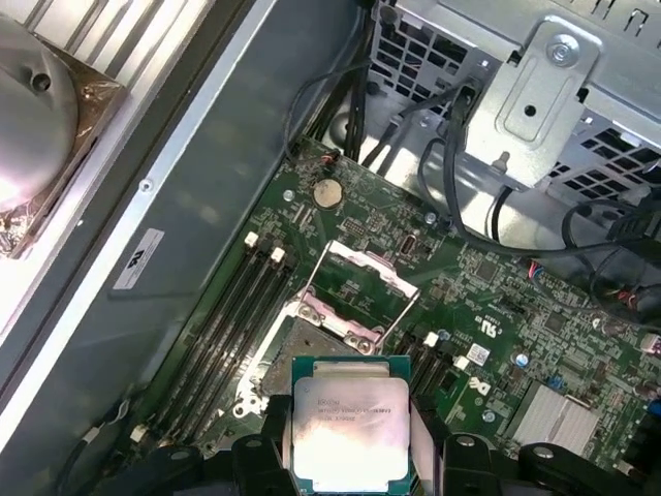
Prompt: For this photo, is the cpu located at (348, 431) or the spot at (598, 383) closer to the camera?
A. the spot at (598, 383) B. the cpu located at (348, 431)
Response: B. the cpu located at (348, 431)

Prompt: Estimate the camera's range to the spot at (133, 230).
A. 9 in B. 6 in
Response: B. 6 in

Prompt: From where this photo was taken, how far away is the spot at (157, 220)?
A. 2 in B. 7 in C. 3 in
Response: B. 7 in

Prompt: Based on this photo, what's the distance between the cpu located at (348, 431) and the spot at (450, 286)?
A. 3 in B. 6 in C. 4 in
Response: B. 6 in

Prompt: depth of the spot at (90, 414)
A. 9 in B. 5 in
Response: A. 9 in

Prompt: The spot at (450, 286): how much farther than the spot at (374, 456)?
A. 9 in B. 5 in
Response: B. 5 in

Prompt: Say the depth of the spot at (195, 424).
A. 11 in B. 7 in
Response: A. 11 in

